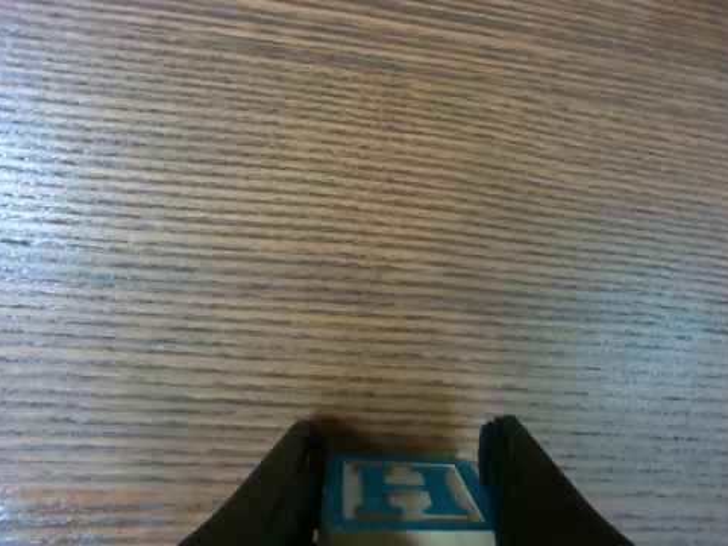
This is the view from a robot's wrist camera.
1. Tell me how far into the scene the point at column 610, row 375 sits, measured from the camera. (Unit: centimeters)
10.8 centimeters.
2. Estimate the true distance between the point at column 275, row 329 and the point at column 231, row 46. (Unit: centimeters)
5.7 centimeters.
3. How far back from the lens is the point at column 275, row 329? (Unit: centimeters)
10.1 centimeters.
